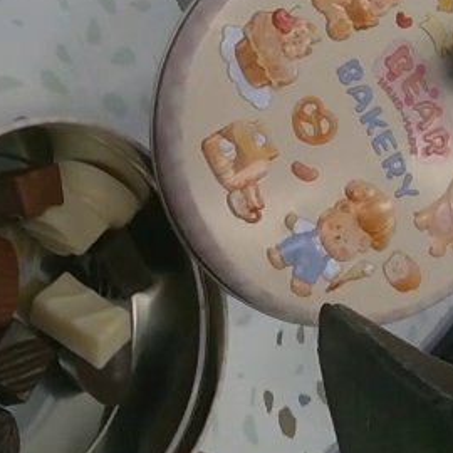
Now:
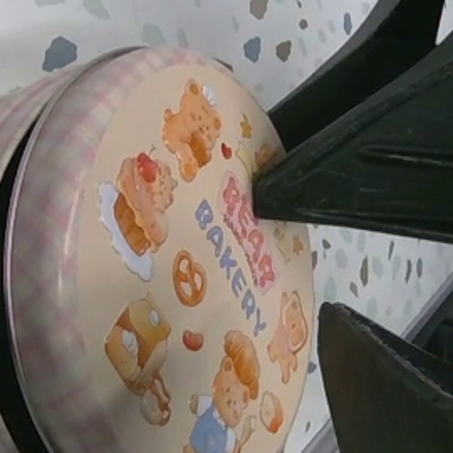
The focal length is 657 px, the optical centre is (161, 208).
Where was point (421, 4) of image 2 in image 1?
moved
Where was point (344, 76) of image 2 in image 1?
moved
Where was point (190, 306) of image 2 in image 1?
moved
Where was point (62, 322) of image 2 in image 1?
moved
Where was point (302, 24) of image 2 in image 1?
hidden
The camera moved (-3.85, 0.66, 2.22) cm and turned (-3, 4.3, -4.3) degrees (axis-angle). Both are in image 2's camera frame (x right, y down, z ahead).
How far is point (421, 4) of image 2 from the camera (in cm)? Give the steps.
Match in image 1: it moved, so can't triangulate
Depth ~ 23.9 cm
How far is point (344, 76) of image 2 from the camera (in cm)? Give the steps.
Match in image 1: it moved, so can't triangulate
Depth ~ 24.3 cm
